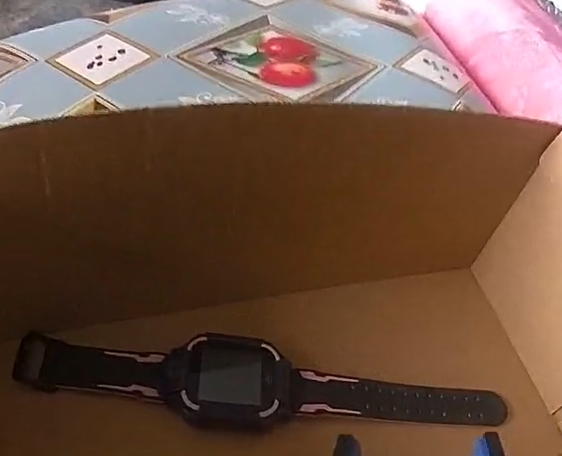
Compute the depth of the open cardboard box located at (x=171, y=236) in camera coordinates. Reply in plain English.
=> The range from the camera to the open cardboard box located at (x=171, y=236) is 21.4 centimetres.
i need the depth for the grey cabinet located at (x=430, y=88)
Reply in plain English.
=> There isn't a grey cabinet in this view.
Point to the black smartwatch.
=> (x=232, y=380)
